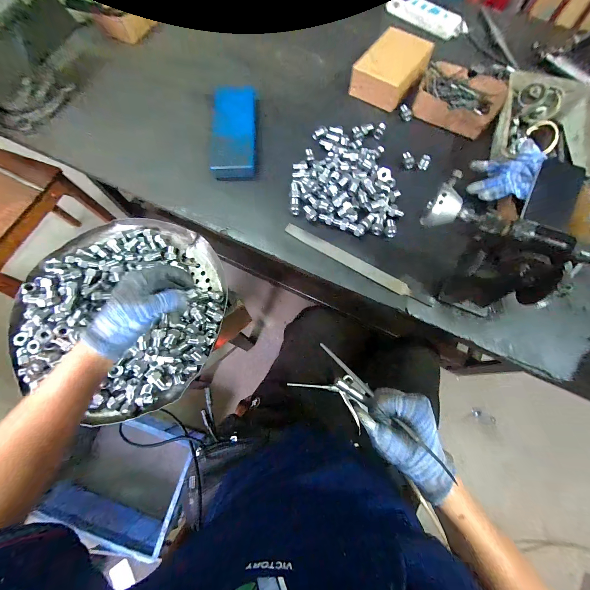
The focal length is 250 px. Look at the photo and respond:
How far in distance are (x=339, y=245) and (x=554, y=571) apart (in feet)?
4.184

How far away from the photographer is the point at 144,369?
16.63 inches

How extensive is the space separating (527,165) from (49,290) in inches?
35.51

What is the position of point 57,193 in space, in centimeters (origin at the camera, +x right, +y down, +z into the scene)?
(-70.1, -29.9, 75.0)

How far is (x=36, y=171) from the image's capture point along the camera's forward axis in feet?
2.258

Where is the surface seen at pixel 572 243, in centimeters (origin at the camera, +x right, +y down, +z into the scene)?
(32.1, -6.0, 29.4)

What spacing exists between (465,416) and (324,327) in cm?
77.2

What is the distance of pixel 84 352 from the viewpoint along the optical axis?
26.6cm

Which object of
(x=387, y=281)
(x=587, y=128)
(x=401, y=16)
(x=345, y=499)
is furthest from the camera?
(x=401, y=16)

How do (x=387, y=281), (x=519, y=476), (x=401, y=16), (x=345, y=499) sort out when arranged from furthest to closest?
1. (x=519, y=476)
2. (x=401, y=16)
3. (x=387, y=281)
4. (x=345, y=499)

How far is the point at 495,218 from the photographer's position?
0.312 meters

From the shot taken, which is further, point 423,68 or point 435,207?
point 423,68

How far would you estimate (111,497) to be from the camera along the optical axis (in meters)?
0.830

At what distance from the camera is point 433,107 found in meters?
0.570

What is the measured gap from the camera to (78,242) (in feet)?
1.702

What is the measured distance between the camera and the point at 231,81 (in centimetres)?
66.2

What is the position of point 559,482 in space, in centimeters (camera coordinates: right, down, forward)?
(88.9, 63.0, 85.1)

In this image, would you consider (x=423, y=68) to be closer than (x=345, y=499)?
No

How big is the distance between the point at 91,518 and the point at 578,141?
1565 mm

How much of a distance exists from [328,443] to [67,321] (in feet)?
1.536

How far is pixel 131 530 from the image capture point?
0.773m

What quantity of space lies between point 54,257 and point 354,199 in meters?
0.604

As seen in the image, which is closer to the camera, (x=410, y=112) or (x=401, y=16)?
(x=410, y=112)
